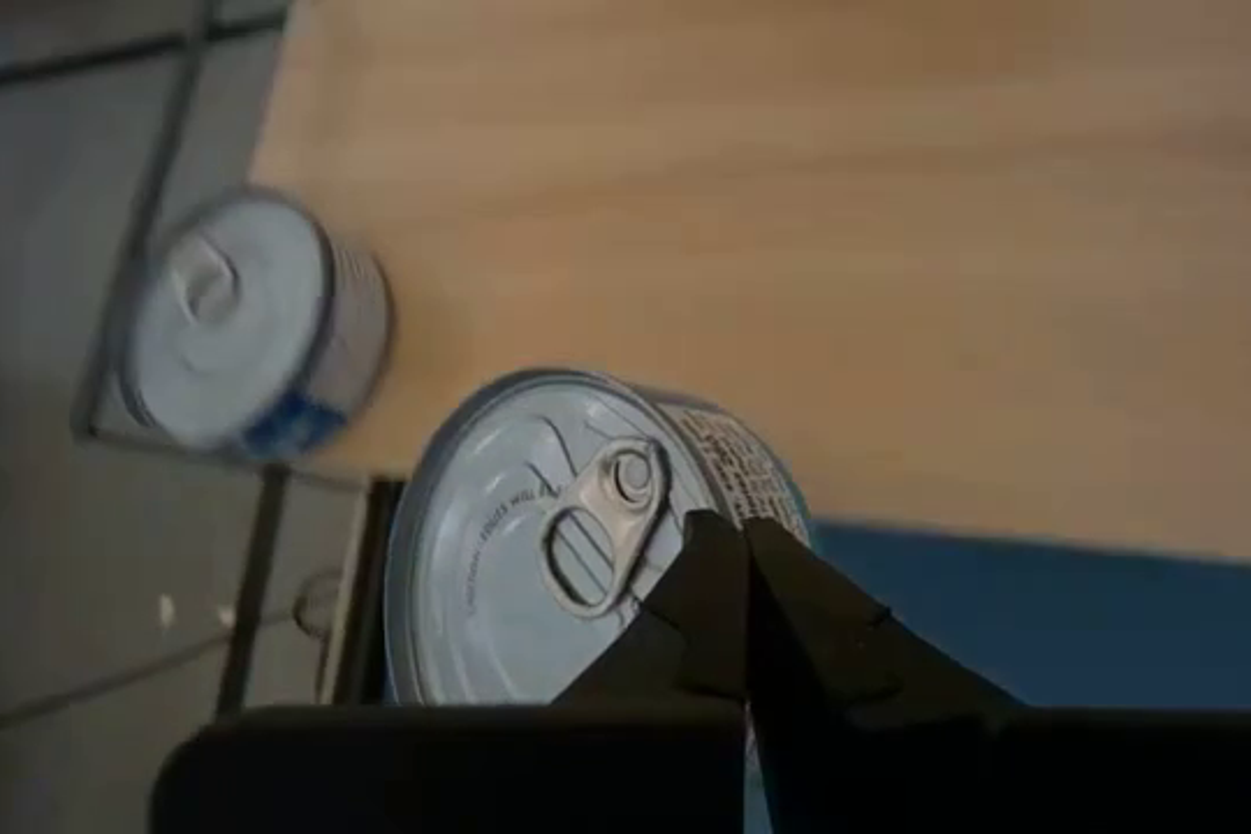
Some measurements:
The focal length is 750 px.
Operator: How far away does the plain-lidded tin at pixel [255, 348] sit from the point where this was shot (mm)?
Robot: About 219 mm.
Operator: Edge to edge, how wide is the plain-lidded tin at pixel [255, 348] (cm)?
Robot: About 8.2 cm.
